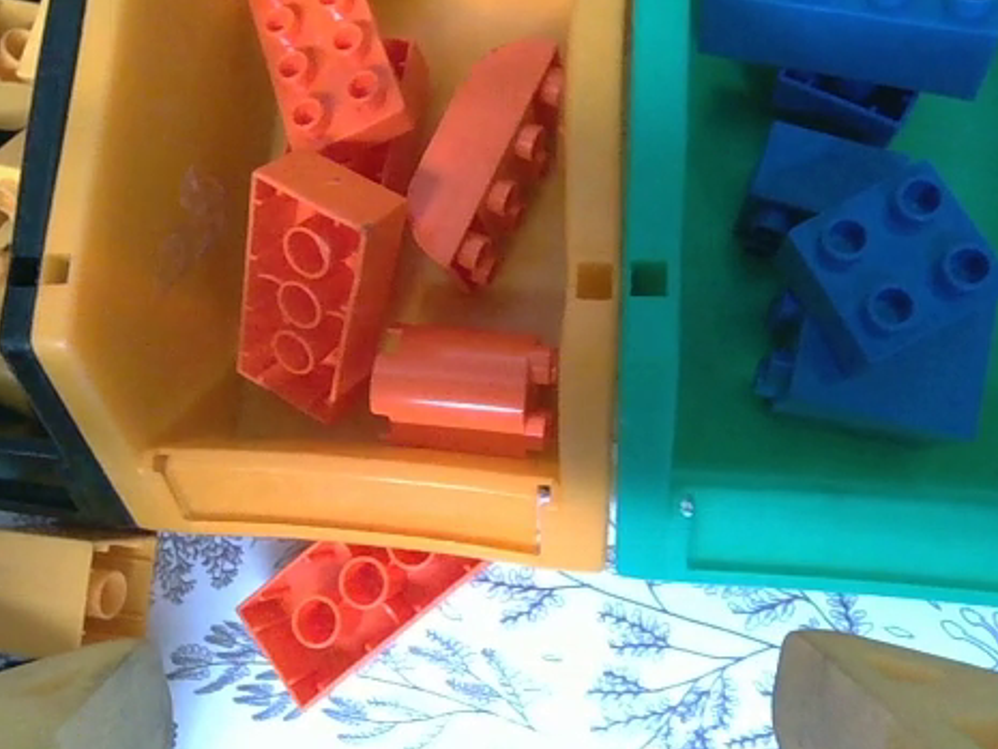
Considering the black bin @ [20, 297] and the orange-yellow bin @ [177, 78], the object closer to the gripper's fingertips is the black bin.
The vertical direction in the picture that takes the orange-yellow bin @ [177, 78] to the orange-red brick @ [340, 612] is down.
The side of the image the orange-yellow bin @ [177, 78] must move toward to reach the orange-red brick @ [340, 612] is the right.
